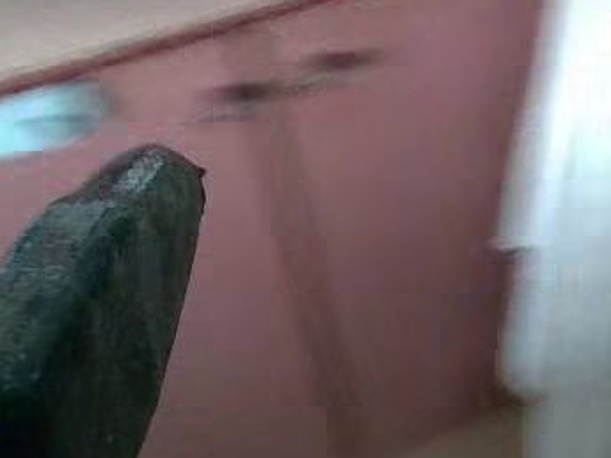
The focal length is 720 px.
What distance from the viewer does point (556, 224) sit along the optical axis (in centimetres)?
44.9

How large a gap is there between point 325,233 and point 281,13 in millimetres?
211

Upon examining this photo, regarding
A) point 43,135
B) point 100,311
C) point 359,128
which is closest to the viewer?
point 100,311

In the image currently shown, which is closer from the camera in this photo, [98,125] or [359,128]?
[98,125]

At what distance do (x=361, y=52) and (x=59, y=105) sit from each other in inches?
6.53

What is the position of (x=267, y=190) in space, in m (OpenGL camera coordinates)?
(-0.024, 0.025, -0.471)

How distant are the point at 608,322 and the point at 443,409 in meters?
0.353

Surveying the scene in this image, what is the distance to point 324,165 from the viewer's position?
473 millimetres

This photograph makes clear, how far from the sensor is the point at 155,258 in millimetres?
84

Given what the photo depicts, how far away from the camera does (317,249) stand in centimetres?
53.3

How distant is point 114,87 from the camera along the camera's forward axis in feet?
1.238

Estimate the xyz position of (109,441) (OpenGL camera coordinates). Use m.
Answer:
(-0.019, -0.020, -0.075)

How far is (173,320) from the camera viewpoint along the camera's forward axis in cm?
9.3

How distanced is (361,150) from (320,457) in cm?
46.0

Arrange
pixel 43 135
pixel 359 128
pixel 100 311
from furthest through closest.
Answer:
pixel 359 128 > pixel 43 135 > pixel 100 311

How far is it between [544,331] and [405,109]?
202mm

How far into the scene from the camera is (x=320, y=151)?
46.2cm

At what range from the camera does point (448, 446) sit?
858 millimetres

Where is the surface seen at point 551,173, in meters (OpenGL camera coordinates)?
(0.149, 0.033, -0.422)

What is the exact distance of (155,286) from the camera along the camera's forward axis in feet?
0.277

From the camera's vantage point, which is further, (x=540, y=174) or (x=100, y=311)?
(x=540, y=174)

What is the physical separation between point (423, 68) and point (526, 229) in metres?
0.129
